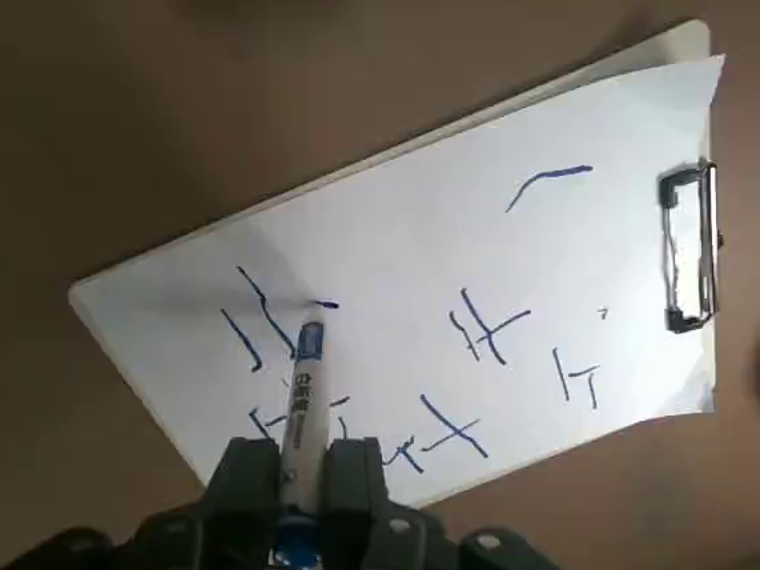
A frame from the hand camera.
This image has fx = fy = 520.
Would you mind estimating how wide the dark metal clip at (692,245) is?
A: 20 mm
B: 31 mm
B: 31 mm
Give me the direct distance from the blue pen at (305,410) to the dark metal clip at (692,245).
A: 234 mm
B: 27 mm
C: 55 mm
D: 113 mm
A: 234 mm
